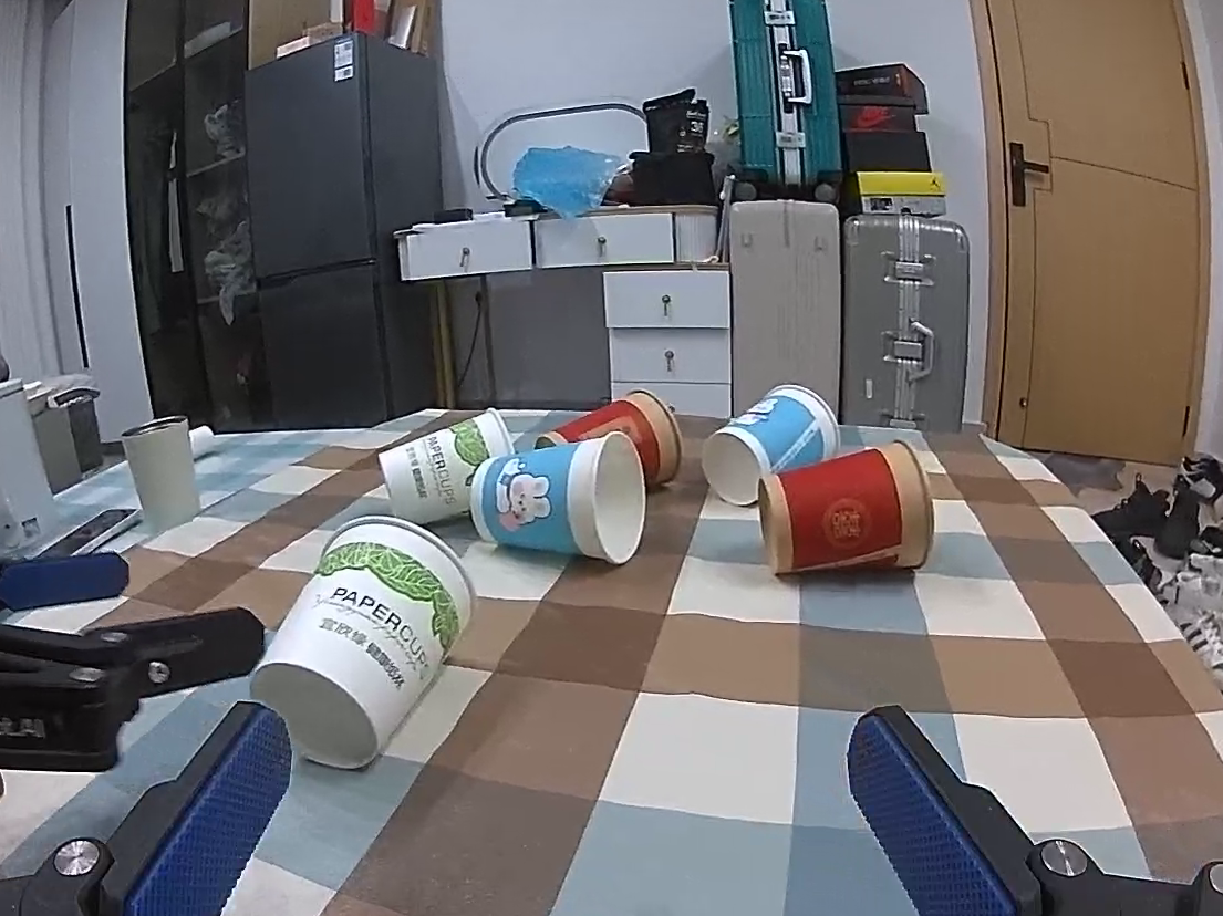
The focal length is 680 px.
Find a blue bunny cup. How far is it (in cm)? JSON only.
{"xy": [559, 497], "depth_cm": 36.5}
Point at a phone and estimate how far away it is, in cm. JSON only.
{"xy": [110, 522], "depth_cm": 76.7}
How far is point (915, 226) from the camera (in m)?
1.48
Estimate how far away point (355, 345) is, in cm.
208.2
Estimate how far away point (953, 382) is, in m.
1.60
